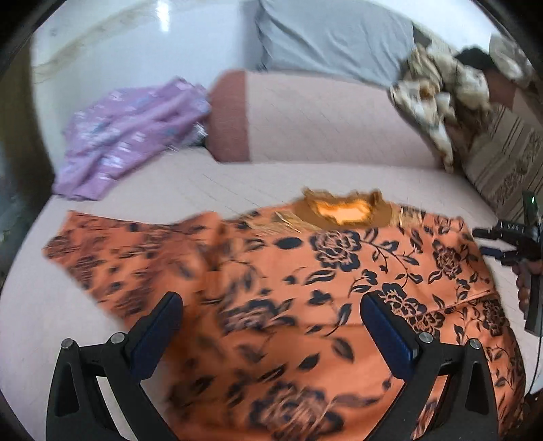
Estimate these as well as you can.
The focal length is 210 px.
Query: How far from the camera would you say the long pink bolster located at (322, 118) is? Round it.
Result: 41 centimetres.
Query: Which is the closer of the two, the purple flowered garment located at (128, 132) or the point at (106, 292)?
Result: The point at (106, 292).
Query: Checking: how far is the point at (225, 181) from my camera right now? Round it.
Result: 36 centimetres.
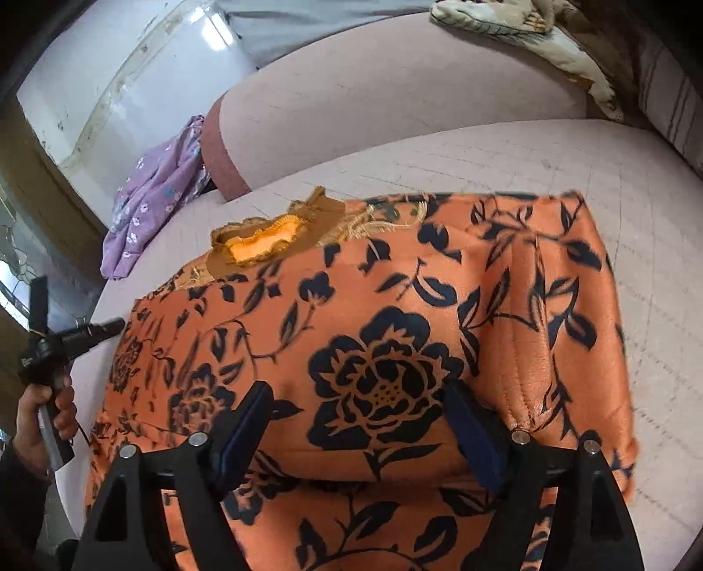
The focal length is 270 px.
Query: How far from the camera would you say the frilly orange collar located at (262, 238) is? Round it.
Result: 24 centimetres.
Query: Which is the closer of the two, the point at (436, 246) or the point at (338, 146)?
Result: The point at (436, 246).
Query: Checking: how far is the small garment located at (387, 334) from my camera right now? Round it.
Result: 14 centimetres.
